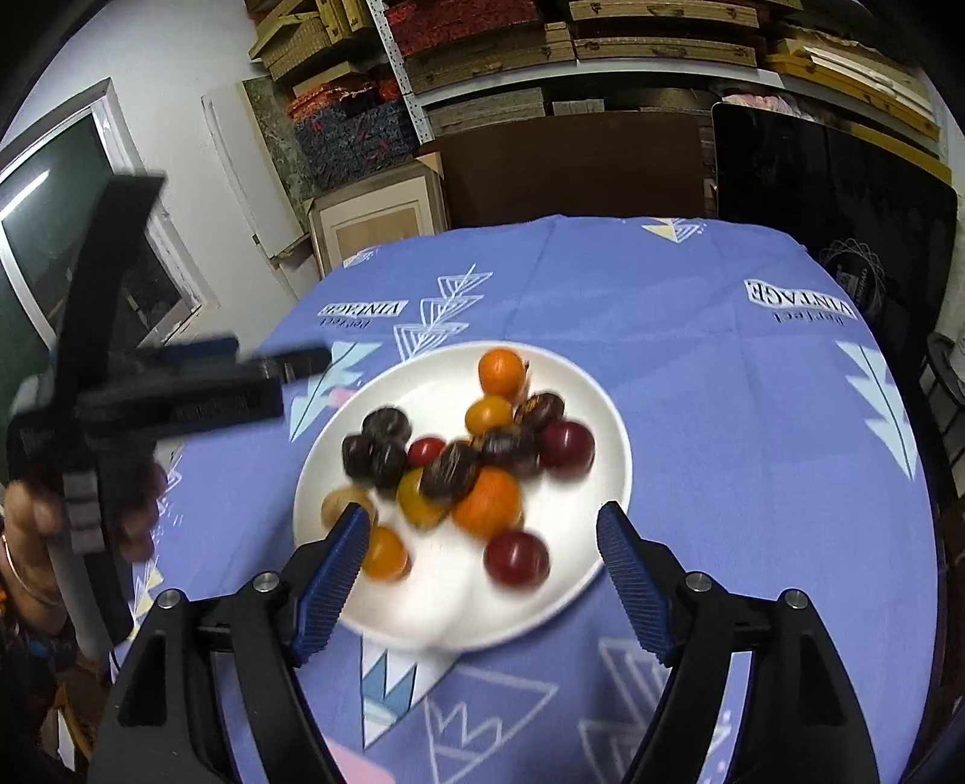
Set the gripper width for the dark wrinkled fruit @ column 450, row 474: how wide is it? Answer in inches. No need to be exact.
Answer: about 1 in
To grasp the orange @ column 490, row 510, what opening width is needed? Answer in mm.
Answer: about 35 mm
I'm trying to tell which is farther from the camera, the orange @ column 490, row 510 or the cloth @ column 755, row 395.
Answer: the cloth
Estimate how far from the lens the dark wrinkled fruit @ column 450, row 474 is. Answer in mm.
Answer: about 220 mm
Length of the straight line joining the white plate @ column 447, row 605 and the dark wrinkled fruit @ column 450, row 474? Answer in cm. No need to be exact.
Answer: about 9 cm
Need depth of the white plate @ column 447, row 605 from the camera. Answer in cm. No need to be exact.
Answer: about 22 cm
